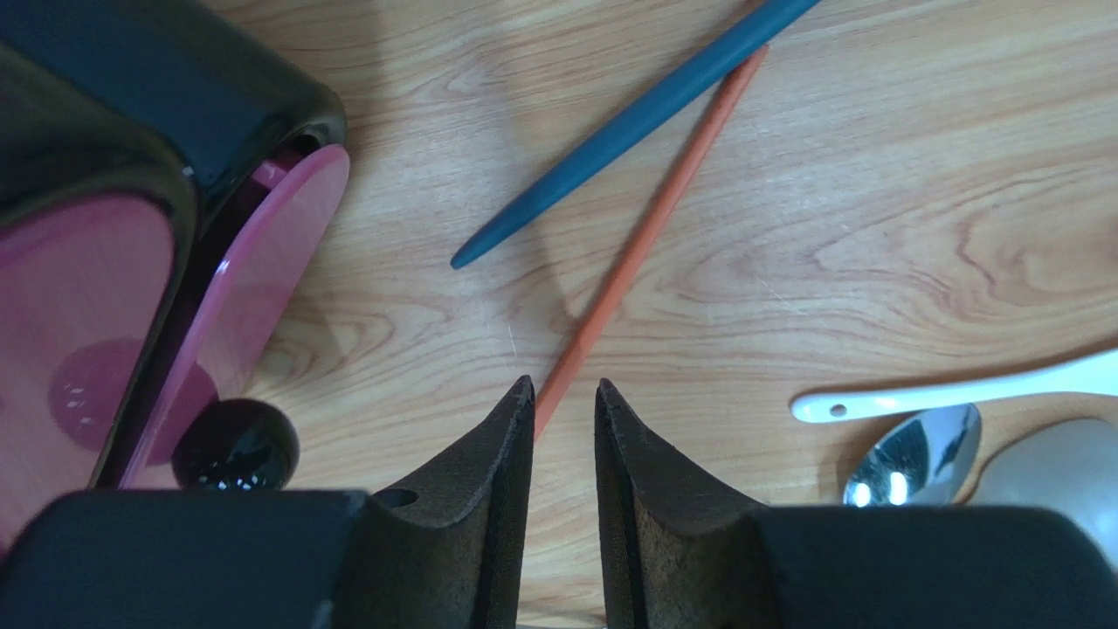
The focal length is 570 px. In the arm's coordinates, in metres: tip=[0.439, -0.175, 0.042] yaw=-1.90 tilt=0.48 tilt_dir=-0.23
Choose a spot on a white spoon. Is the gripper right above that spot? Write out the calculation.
White spoon: pixel (1085, 374)
Where the gripper would land: (569, 347)
Error right in the image ≈ 0.151 m
Error up in the image ≈ -0.001 m
Image right, in the arm's axes = (cos(yaw), sin(yaw)) = (cos(-1.90), sin(-1.90)) = (-0.323, -0.946)
Image up, in the arm's axes = (-sin(yaw), cos(yaw)) = (0.946, -0.323)
Move = error right × image right + error up × image up = 0.151 × (-0.323, -0.946) + (-0.001) × (0.946, -0.323) = (-0.050, -0.143) m
Target = tip + move = (0.439, -0.175) + (-0.050, -0.143) = (0.389, -0.318) m
Length of the move = √((-0.050)² + (-0.143)²) = 0.151 m
Lined up (within 0.02 m)? 0.151 ≥ 0.02, so no
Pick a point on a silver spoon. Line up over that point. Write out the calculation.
Silver spoon: pixel (918, 464)
Where the gripper would land: (569, 347)
Error right in the image ≈ 0.113 m
Error up in the image ≈ -0.036 m
Image right, in the arm's axes = (cos(yaw), sin(yaw)) = (cos(-1.90), sin(-1.90)) = (-0.323, -0.946)
Image up, in the arm's axes = (-sin(yaw), cos(yaw)) = (0.946, -0.323)
Move = error right × image right + error up × image up = 0.113 × (-0.323, -0.946) + (-0.036) × (0.946, -0.323) = (-0.071, -0.095) m
Target = tip + move = (0.439, -0.175) + (-0.071, -0.095) = (0.368, -0.270) m
Length of the move = √((-0.071)² + (-0.095)²) = 0.119 m
Lined up to begin with (within 0.02 m)? 0.119 ≥ 0.02, so no
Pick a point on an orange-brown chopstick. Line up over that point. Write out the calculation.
Orange-brown chopstick: pixel (623, 273)
Where the gripper would land: (569, 347)
Error right in the image ≈ 0.015 m
Error up in the image ≈ 0.025 m
Image right, in the arm's axes = (cos(yaw), sin(yaw)) = (cos(-1.90), sin(-1.90)) = (-0.323, -0.946)
Image up, in the arm's axes = (-sin(yaw), cos(yaw)) = (0.946, -0.323)
Move = error right × image right + error up × image up = 0.015 × (-0.323, -0.946) + 0.025 × (0.946, -0.323) = (0.019, -0.022) m
Target = tip + move = (0.439, -0.175) + (0.019, -0.022) = (0.458, -0.197) m
Length of the move = √(0.019² + (-0.022)²) = 0.029 m
Lined up to begin with (within 0.02 m)? 0.029 ≥ 0.02, so no
